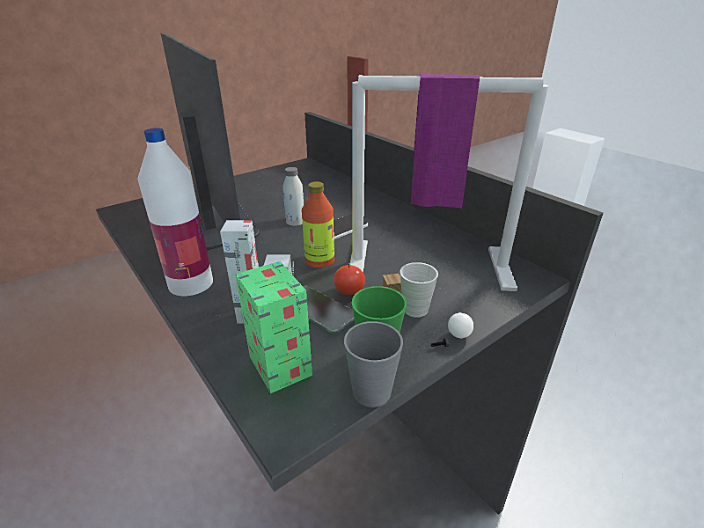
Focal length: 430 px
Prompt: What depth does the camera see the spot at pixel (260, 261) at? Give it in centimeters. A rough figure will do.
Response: ~96 cm

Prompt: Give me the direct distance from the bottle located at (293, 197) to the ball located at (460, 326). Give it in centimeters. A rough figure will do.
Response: ~54 cm

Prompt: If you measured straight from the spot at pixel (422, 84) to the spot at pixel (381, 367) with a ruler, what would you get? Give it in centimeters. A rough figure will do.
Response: ~48 cm

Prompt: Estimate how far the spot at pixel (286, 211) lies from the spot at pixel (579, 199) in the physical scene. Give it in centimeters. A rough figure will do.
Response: ~176 cm

